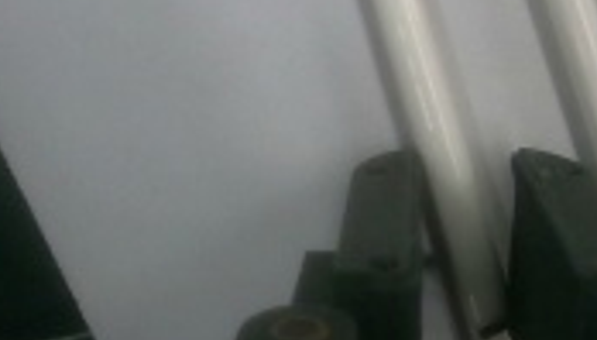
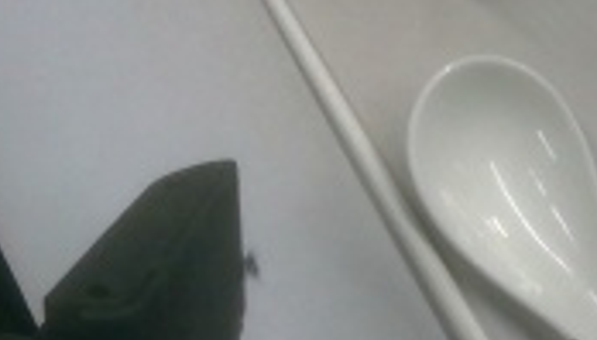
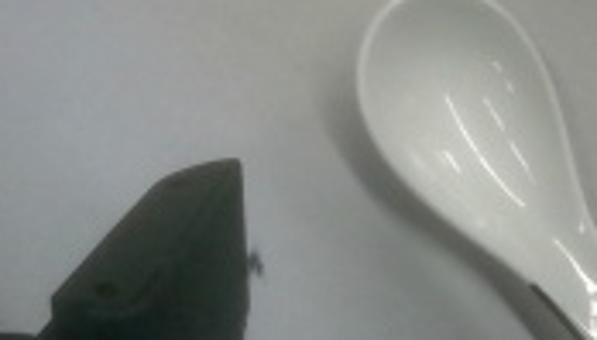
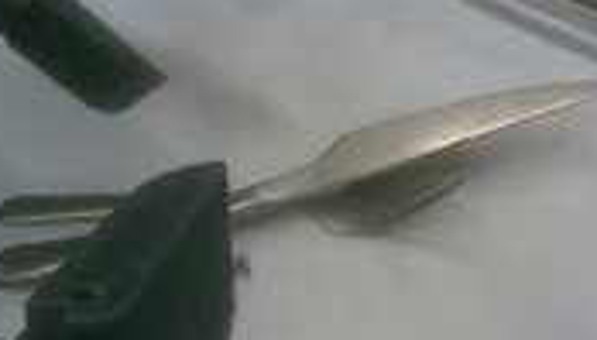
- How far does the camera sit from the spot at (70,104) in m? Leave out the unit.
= 0.344
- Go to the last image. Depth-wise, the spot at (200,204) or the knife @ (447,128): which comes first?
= spot at (200,204)
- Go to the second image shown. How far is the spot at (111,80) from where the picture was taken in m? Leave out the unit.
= 0.197
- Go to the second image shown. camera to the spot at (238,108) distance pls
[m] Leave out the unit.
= 0.193
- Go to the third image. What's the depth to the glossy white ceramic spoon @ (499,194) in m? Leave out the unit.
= 0.156
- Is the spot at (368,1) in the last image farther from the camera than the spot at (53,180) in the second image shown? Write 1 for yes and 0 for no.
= 1
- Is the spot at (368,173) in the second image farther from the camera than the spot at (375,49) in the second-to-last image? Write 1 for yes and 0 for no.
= 1
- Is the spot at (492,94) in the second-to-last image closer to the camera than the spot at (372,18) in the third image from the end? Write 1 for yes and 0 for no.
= 1
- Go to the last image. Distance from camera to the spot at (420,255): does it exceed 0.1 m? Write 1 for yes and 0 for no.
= 1
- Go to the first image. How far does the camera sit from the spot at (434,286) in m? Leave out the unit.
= 0.093
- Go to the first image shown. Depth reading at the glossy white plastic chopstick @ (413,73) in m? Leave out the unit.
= 0.105
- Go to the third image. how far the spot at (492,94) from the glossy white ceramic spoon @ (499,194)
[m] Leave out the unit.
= 0.023
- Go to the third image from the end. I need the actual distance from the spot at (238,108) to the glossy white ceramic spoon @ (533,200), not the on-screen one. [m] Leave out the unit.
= 0.077
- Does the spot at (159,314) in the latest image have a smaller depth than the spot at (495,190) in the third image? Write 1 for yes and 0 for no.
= 1
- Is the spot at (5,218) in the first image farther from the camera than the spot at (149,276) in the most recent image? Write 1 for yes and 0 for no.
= 1
